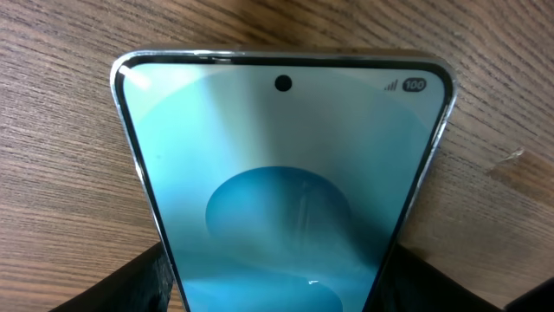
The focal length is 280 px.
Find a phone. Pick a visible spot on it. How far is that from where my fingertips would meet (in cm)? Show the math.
Where the fingertips would meet: pixel (274, 256), depth ≈ 9.5 cm
Phone: pixel (283, 138), depth ≈ 6.5 cm
Forward = object depth - fingertip depth = 6.5 - 9.5 = -3.0 cm
Right of the fingertips ≈ 0.2 cm
Down from the fingertips ≈ -3.8 cm
Total distance = √(forward² + right² + down²) = √((-3.0)² + 0.2² + (-3.8)²) = 4.8 cm
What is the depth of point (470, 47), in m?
0.09
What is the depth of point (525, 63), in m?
0.10
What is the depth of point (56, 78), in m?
0.08
